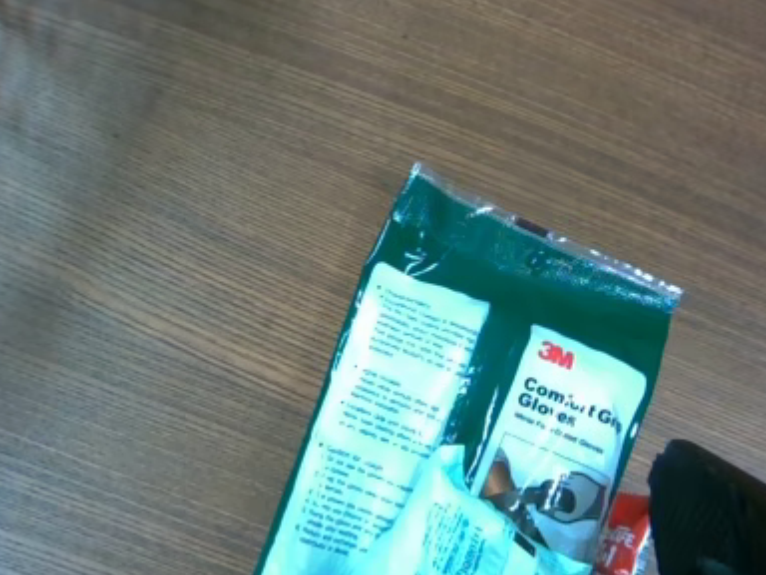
From the end effector fingertips to the long green packet at (497, 358) it is 18.9 cm.
From the end effector fingertips to the red packet at (629, 568) it is 21.8 cm.
